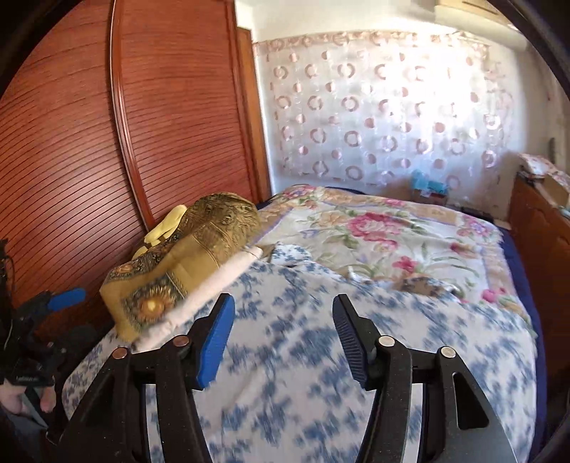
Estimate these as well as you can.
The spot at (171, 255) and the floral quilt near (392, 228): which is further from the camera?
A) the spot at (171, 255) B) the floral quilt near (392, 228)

B

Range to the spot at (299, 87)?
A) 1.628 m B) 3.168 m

A

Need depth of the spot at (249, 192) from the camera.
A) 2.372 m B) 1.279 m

B

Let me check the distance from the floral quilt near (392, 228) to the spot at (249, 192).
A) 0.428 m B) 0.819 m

B

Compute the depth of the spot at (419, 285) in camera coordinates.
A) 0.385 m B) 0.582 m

B

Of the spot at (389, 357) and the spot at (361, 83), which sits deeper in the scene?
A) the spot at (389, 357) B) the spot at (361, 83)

B

